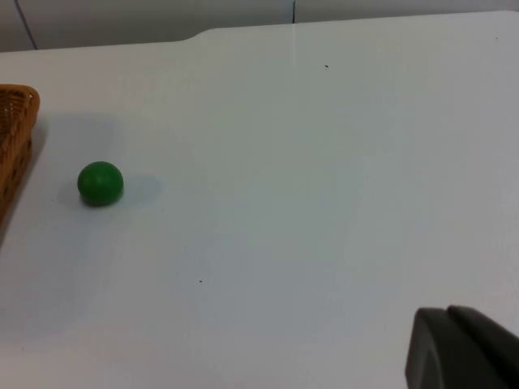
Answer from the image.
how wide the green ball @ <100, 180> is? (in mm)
About 43 mm

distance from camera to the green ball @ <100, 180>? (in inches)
About 19.5 in

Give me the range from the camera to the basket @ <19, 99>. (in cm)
About 53.9 cm

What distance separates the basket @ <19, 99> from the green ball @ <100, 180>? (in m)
About 0.142 m

